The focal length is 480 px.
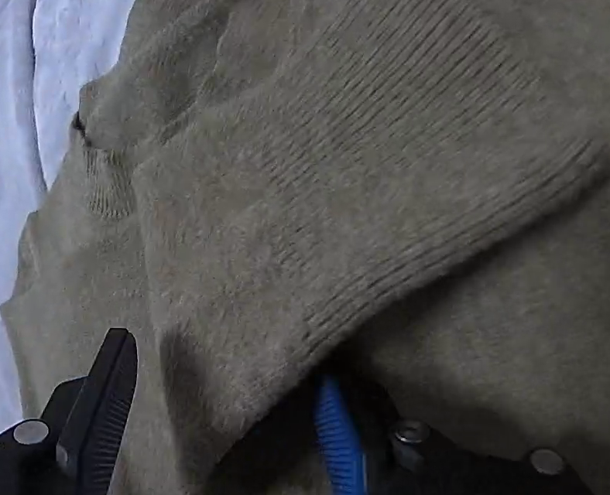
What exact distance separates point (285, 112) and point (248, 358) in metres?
0.060

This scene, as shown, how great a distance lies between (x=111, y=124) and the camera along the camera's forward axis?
0.591ft

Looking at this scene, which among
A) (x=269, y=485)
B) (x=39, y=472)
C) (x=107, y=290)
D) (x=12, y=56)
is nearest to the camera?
(x=39, y=472)

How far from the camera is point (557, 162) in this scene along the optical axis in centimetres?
8.1

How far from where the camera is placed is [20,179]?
29.2cm

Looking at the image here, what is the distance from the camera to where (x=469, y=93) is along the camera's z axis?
9.1 centimetres

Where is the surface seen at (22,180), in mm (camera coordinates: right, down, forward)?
(-196, -46, 290)

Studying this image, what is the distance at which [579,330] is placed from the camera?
3.39 inches

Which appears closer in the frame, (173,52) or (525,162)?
(525,162)

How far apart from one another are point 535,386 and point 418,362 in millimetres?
29

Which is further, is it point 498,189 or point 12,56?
point 12,56

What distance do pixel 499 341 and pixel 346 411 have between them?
36mm

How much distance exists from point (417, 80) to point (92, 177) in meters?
0.154

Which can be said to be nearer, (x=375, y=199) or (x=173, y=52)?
(x=375, y=199)

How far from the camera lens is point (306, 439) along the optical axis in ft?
0.406

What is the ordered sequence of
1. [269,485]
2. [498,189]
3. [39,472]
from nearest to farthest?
[39,472], [498,189], [269,485]

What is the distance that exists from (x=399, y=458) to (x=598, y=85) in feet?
0.259

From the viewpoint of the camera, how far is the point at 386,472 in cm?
7.5

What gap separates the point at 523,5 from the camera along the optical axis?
3.36 inches

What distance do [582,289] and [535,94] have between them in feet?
0.130

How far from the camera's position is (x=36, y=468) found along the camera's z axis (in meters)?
0.065

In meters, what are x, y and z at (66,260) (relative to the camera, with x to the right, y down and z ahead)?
(-0.121, 0.008, 0.223)

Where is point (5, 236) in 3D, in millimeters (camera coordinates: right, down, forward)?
(-226, -7, 314)
